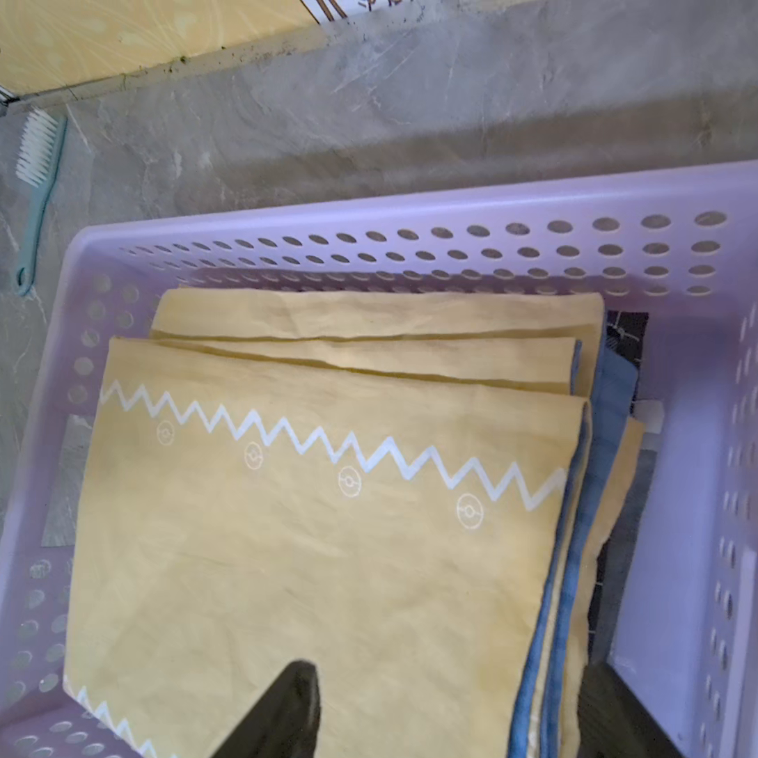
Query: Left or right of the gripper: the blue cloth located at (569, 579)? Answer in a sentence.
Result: Relative to my fingers, the blue cloth located at (569, 579) is on my right.
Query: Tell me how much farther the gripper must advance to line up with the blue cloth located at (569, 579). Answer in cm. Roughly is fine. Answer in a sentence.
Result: Projected onto the approach axis, the distance from the fingertips to the blue cloth located at (569, 579) comes to 5 cm.
